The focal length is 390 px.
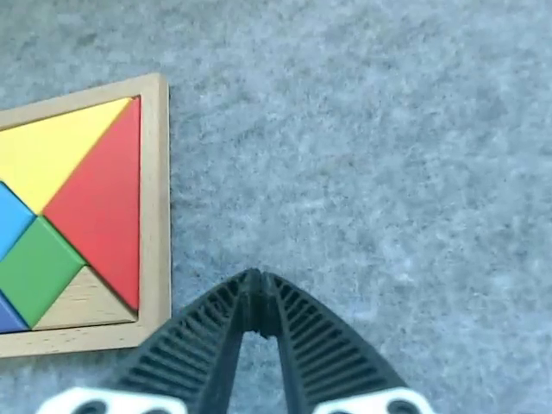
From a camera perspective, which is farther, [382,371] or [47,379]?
[47,379]

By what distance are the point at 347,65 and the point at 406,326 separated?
10.8cm

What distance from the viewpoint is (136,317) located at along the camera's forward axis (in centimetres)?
15.2

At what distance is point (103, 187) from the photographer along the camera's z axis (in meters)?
0.170

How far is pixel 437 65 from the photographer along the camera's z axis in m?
0.157

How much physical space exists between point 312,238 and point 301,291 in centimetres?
4.1

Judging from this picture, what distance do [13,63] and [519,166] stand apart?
0.261 meters

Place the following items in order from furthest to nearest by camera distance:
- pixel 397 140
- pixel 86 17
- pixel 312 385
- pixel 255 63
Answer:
pixel 86 17 → pixel 255 63 → pixel 397 140 → pixel 312 385

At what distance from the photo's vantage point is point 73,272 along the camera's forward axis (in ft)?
0.532

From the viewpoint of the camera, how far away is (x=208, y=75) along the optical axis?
0.184m

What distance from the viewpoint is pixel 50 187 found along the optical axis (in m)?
0.177

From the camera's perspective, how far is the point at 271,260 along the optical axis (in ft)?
0.502

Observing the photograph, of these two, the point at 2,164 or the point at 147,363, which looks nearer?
the point at 147,363

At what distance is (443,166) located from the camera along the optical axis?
0.146 meters

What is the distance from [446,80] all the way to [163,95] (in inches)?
4.84

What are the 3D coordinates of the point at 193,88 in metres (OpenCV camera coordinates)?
(-0.044, -0.056, 0.184)

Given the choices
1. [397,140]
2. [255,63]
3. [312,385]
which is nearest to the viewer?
[312,385]

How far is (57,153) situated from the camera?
7.14 inches

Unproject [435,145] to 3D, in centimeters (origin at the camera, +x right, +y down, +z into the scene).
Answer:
(5.7, -2.4, 14.9)

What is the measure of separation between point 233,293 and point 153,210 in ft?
0.217

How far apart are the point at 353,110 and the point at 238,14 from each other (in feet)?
0.259

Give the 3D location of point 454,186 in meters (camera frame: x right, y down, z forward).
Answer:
(0.062, -0.008, 0.143)

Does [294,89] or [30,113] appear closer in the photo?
[294,89]
